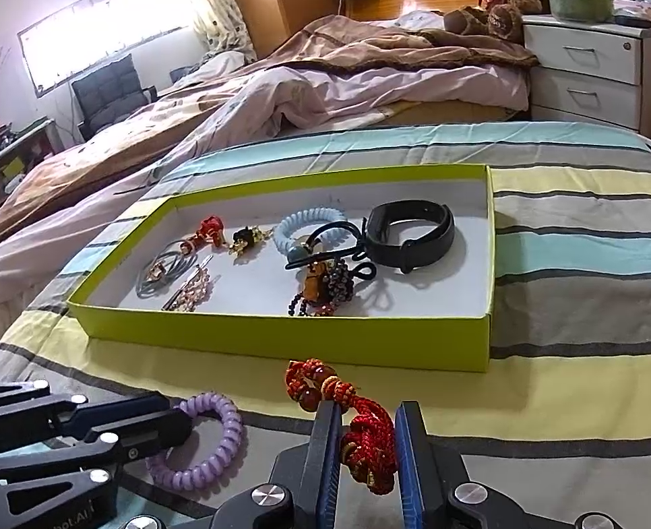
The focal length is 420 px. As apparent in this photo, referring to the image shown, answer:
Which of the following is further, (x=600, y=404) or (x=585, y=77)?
(x=585, y=77)

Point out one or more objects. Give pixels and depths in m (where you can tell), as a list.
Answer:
- striped bedspread (604,290): 0.182 m
- white nightstand (590,68): 0.911 m
- red knotted cord charm (361,432)

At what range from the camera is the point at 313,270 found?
0.747 ft

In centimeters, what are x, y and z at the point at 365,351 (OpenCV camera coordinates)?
(1.8, 3.8, 18.1)

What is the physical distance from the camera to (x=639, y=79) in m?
0.806

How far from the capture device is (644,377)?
136 millimetres

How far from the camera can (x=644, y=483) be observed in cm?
10.2

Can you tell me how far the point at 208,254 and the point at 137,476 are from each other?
0.185 m

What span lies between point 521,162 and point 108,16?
120.74 inches

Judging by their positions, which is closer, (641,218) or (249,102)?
(641,218)

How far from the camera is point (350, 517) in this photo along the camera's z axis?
0.130 metres

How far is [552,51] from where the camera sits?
38.83 inches

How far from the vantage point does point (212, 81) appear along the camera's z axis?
79.54 inches

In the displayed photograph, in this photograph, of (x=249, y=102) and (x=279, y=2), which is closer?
(x=249, y=102)

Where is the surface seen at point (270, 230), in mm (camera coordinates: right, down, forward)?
(-42, -26, 312)

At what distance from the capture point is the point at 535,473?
0.124 meters

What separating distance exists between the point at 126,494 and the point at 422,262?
20.0 cm

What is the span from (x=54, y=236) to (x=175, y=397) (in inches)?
25.82
